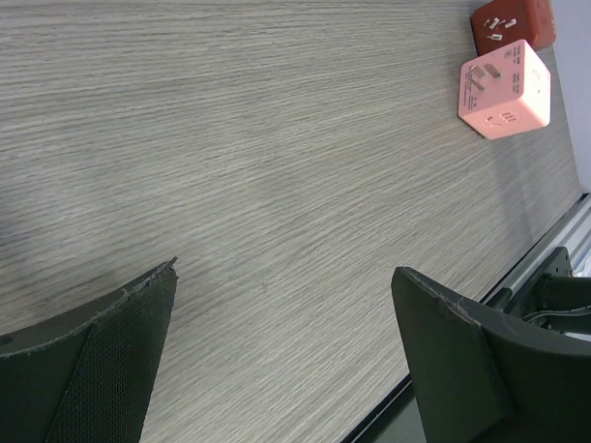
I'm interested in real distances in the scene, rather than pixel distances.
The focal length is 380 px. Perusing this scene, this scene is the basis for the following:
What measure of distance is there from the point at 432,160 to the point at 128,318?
0.966 feet

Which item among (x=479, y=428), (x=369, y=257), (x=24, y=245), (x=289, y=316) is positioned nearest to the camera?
(x=479, y=428)

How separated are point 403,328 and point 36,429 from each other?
10.9cm

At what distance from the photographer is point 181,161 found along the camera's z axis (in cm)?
19.1

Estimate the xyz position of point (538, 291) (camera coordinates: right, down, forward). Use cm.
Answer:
(27.3, 7.9, 42.2)

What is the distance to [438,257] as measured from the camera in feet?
1.07

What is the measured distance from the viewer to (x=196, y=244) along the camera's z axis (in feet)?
0.63

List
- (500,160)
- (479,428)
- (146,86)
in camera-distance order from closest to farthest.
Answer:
(479,428) < (146,86) < (500,160)

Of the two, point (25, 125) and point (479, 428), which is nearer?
point (479, 428)

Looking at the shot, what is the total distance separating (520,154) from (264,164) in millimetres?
371

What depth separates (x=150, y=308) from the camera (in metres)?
0.12

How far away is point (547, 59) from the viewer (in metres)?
0.54

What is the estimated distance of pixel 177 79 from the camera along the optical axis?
19.4cm

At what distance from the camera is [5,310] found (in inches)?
5.63

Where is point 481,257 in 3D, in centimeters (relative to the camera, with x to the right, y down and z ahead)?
(18.3, 3.6, 37.3)

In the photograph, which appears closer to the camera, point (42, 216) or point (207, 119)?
point (42, 216)

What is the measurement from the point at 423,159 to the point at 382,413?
0.667ft

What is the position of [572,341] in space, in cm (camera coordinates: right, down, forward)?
(5.5, 2.4, 7.5)

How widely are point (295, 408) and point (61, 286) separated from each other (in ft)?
0.47

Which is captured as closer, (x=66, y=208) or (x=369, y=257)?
(x=66, y=208)

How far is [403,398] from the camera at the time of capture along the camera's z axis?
0.28m

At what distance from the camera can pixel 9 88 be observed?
150mm

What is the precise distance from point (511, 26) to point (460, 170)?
15.2cm
